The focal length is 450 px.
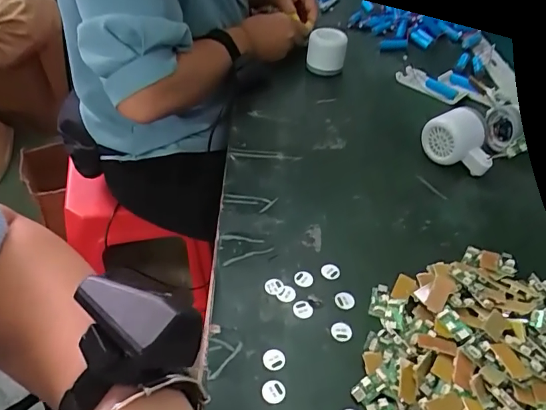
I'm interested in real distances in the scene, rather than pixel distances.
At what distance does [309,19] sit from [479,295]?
74.1 centimetres

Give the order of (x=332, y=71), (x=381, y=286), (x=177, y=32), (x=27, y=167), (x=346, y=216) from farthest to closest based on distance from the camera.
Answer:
1. (x=27, y=167)
2. (x=332, y=71)
3. (x=177, y=32)
4. (x=346, y=216)
5. (x=381, y=286)

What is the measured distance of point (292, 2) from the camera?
940 mm

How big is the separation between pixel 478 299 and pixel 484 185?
0.21 metres

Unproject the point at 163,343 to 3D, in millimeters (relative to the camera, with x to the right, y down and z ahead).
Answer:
(-48, 61, 199)

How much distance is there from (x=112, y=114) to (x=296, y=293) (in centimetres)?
42.6

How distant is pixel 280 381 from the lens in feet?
1.11

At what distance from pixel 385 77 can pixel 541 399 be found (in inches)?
25.86

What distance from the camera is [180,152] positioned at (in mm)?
782

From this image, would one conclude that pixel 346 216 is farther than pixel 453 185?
No

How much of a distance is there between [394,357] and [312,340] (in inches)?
2.59

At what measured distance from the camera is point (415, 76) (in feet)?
2.62

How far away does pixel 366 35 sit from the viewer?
103.5cm

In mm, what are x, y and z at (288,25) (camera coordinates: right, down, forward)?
(31, -342, 857)

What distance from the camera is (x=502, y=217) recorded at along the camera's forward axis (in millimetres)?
497

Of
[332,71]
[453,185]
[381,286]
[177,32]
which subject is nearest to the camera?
[381,286]

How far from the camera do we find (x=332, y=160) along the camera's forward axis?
582 mm

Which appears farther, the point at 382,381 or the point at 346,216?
the point at 346,216

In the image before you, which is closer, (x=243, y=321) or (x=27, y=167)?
(x=243, y=321)

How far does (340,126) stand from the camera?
66.3cm

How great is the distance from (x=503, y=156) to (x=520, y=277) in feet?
0.56

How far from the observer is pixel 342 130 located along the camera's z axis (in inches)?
25.84

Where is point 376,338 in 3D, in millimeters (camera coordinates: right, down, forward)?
(84, 109, 366)
